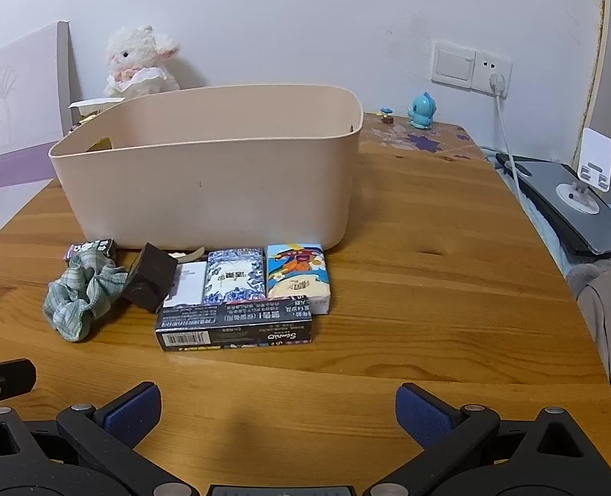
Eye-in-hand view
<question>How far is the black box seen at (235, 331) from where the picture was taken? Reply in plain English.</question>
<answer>The black box seen at (235, 331) lies at roughly 10 in from the camera.</answer>
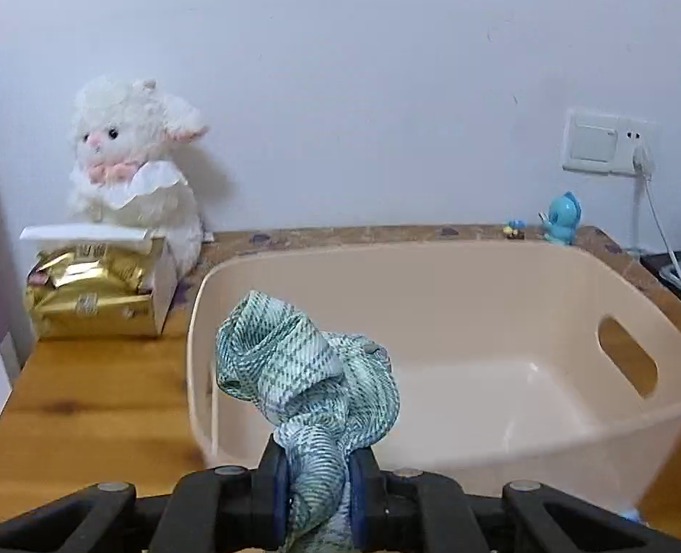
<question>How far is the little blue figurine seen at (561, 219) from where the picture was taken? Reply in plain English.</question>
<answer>The little blue figurine seen at (561, 219) lies at roughly 27 in from the camera.</answer>
